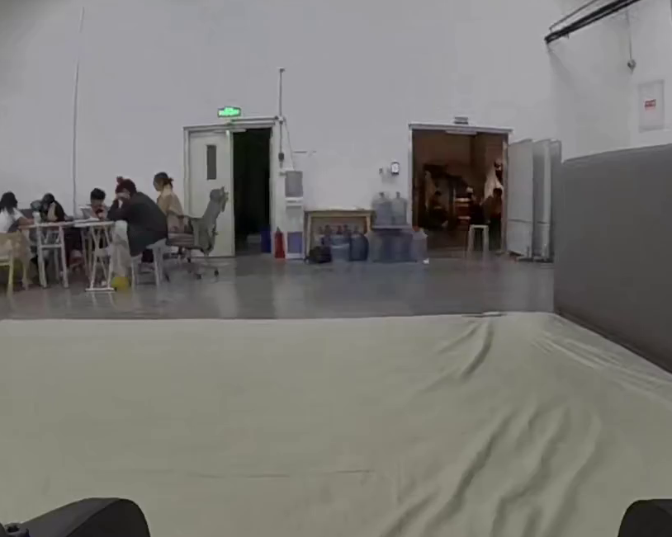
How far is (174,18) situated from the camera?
6653 mm

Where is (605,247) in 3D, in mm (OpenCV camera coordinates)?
(704, -59, 1096)

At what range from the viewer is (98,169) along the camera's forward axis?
22.752 feet

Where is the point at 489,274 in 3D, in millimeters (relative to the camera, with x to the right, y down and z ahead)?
(1914, 66, 5632)

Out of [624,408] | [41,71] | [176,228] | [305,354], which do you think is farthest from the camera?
[41,71]

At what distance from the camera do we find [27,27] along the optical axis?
6487 millimetres

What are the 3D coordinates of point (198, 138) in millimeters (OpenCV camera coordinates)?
(-2171, -2035, 7022)

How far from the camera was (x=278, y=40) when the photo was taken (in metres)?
6.803

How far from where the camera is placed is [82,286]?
4988mm

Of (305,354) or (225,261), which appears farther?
(225,261)

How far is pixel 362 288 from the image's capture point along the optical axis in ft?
16.228

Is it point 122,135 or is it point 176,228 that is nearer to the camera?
point 176,228

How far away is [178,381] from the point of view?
93.5cm

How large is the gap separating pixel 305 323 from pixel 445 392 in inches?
24.34

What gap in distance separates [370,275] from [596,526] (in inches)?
205.83

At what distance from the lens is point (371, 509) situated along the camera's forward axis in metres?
0.511

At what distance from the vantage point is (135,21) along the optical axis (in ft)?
21.712

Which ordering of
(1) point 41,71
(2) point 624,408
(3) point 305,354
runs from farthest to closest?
1. (1) point 41,71
2. (3) point 305,354
3. (2) point 624,408

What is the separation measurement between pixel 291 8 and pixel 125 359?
23.357ft

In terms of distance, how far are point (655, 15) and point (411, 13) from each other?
4.277m

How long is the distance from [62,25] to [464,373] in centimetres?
868.5

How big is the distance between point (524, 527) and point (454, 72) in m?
7.582

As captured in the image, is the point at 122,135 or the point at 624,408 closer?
the point at 624,408
